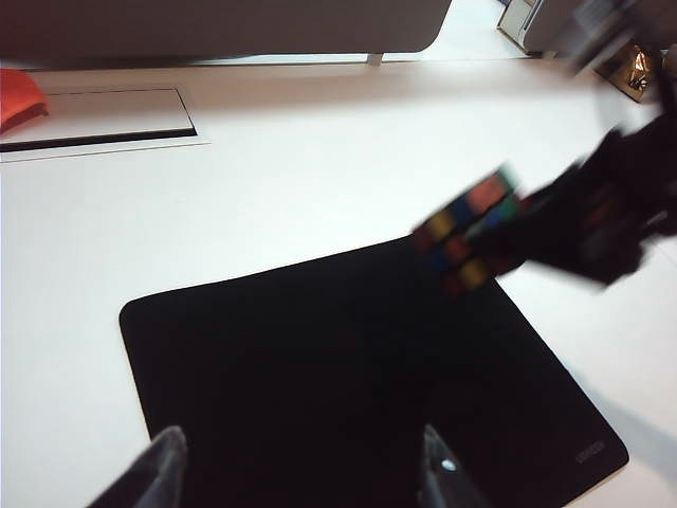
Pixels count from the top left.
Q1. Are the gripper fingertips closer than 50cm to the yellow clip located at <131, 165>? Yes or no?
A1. not in the image

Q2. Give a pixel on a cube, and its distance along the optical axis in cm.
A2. <471, 232>, 31.7cm

